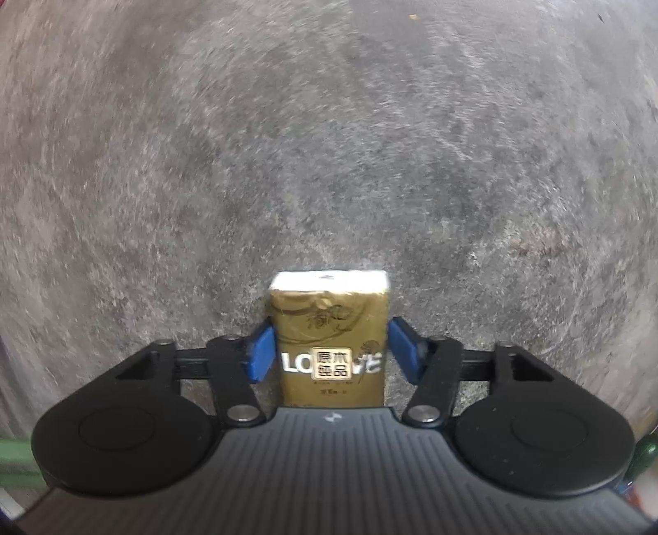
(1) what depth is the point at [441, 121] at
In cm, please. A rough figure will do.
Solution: 13 centimeters.
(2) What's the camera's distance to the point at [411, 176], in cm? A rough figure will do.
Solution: 14 centimeters.
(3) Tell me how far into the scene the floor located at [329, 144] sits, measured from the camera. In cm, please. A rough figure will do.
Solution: 14 centimeters.
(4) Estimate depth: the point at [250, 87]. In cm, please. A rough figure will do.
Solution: 13 centimeters.
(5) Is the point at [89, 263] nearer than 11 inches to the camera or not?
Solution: Yes.
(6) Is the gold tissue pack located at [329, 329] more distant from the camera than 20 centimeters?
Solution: No.
